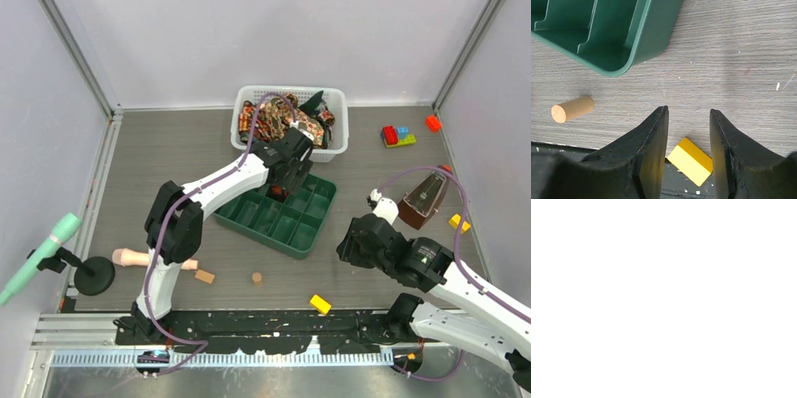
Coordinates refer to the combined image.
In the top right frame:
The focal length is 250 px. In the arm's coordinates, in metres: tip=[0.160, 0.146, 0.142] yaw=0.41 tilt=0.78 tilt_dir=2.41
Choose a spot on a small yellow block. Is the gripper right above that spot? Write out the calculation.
Small yellow block: pixel (691, 160)
Going straight down, the gripper lands at: (734, 81)
Error right in the image ≈ -0.043 m
Error up in the image ≈ -0.092 m
Image right, in the arm's axes = (cos(yaw), sin(yaw)) = (cos(0.41), sin(0.41)) = (0.917, 0.399)
Image up, in the arm's axes = (-sin(yaw), cos(yaw)) = (-0.399, 0.917)
Move = error right × image right + error up × image up = -0.043 × (0.917, 0.399) + (-0.092) × (-0.399, 0.917) = (-0.003, -0.102) m
Target = tip + move = (0.160, 0.146) + (-0.003, -0.102) = (0.157, 0.044) m
Distance to move = √((-0.003)² + (-0.102)²) = 0.102 m
Lined up (within 0.02 m)? 0.102 ≥ 0.02, so no
